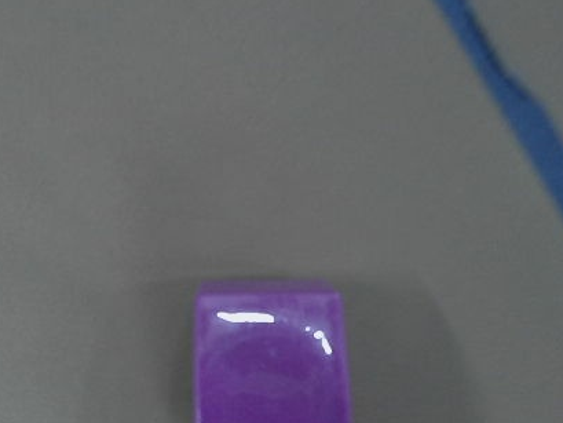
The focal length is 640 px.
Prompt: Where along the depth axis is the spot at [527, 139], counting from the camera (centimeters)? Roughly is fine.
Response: approx. 18 cm

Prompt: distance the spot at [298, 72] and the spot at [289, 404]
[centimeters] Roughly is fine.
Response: approx. 9 cm

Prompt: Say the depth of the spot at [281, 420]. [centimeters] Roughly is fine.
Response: approx. 13 cm

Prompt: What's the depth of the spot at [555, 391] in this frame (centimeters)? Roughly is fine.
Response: approx. 18 cm

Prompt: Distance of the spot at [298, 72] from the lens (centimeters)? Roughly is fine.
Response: approx. 17 cm

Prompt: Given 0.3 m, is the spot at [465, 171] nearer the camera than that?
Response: yes

